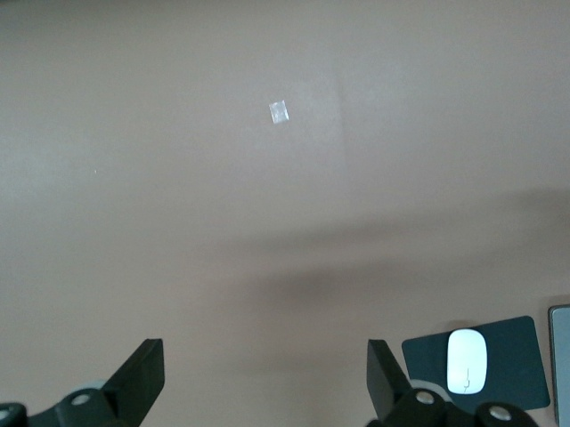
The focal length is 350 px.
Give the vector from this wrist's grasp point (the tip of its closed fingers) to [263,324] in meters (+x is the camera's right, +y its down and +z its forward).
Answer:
(-0.032, 0.123, 0.432)

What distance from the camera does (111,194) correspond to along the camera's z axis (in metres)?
0.59

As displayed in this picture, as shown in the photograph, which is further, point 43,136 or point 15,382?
point 15,382

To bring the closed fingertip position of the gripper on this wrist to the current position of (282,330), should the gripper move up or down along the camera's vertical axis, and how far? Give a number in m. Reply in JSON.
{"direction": "down", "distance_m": 0.133}

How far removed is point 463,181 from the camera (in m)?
0.52

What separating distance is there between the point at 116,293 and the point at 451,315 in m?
0.58

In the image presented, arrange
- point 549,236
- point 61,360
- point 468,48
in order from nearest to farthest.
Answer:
point 468,48 < point 549,236 < point 61,360

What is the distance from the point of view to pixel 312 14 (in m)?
0.50

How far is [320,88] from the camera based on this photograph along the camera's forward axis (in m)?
0.52

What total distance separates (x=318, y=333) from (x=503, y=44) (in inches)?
20.45

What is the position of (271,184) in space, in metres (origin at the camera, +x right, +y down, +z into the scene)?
(-0.027, -0.052, 0.553)

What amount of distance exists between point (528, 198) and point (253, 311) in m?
0.47

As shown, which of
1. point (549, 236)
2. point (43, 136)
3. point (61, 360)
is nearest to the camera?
point (549, 236)

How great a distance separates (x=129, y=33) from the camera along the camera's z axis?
0.54m

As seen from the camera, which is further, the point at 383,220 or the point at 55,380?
the point at 55,380

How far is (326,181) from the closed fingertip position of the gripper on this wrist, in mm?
402

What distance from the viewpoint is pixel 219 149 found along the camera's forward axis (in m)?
0.55

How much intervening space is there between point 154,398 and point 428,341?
0.53m

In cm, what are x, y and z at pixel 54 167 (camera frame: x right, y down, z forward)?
(-40.2, -8.6, 59.1)

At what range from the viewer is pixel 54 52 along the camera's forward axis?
55.6 centimetres

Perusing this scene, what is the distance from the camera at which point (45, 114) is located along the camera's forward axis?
0.58 metres

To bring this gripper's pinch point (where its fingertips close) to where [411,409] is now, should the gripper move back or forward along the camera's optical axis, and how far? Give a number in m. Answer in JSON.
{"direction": "back", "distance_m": 0.066}

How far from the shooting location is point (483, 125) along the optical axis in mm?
502

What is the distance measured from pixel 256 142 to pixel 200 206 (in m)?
0.14

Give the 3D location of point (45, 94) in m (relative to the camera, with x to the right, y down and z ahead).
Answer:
(-0.403, -0.205, 0.570)

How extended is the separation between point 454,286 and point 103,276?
0.60 metres
